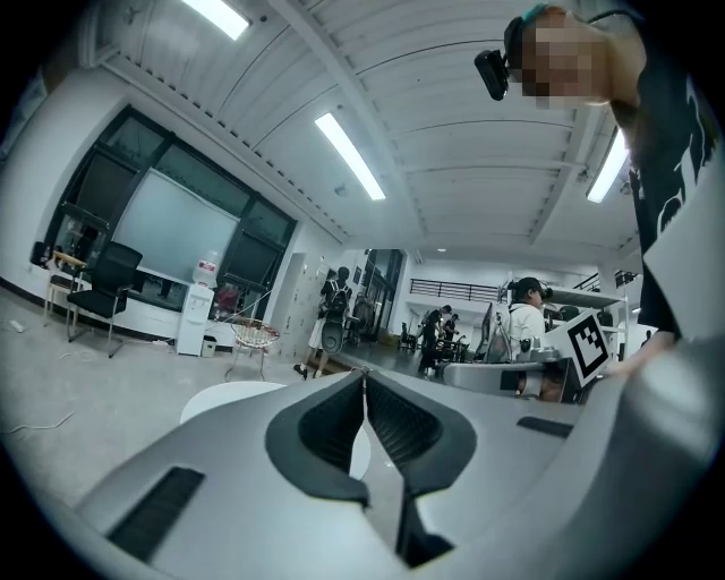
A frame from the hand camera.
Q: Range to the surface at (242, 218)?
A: 2350 millimeters.
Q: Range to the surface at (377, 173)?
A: 2060 millimeters.
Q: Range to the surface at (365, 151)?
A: 1744 millimeters.
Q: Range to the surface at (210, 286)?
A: 1685 millimeters.
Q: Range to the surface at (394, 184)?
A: 2171 millimeters.
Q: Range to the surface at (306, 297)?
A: 2771 millimeters.
